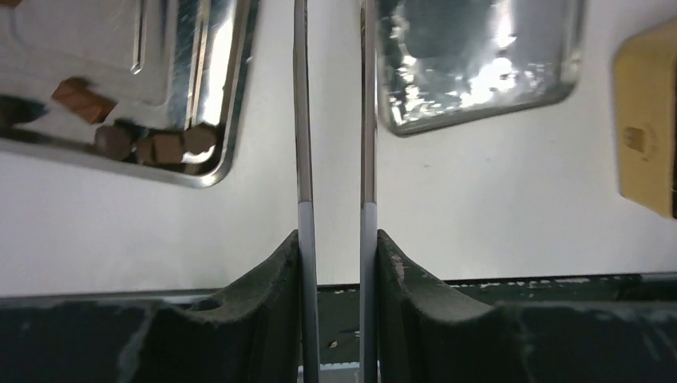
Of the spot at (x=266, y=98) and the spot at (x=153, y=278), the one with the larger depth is the spot at (x=153, y=278).
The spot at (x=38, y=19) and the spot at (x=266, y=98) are 17 centimeters apart.
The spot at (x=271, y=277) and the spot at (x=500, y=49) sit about 30 centimeters from each other.
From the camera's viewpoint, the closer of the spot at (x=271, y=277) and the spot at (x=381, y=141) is the spot at (x=271, y=277).
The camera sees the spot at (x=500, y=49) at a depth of 30 centimeters.
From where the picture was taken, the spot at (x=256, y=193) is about 33 centimeters away.
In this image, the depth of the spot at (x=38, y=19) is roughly 25 centimeters.
